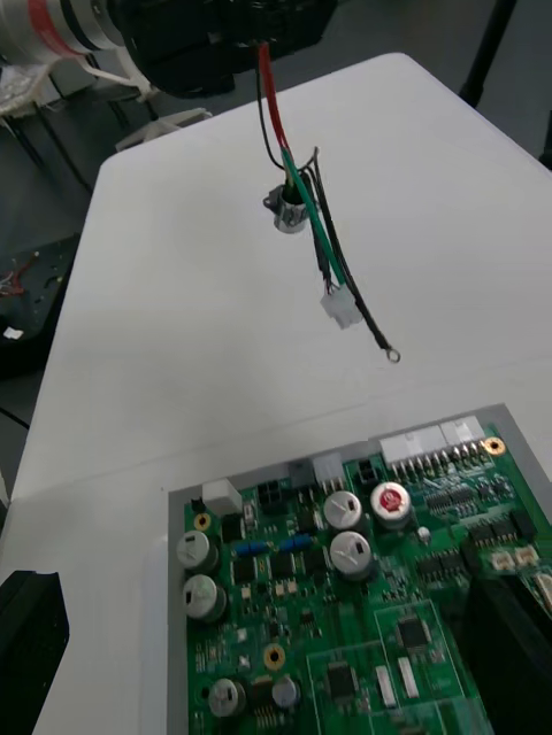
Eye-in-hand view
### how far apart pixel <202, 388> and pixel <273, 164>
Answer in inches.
~19.4 in.

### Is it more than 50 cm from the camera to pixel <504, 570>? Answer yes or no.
No.

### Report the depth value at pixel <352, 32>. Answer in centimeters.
~327.0 cm.

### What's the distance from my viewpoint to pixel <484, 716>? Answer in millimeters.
~166 mm.

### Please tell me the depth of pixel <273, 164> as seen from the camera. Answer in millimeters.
~800 mm.

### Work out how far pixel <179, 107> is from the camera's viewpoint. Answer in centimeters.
~317.5 cm.

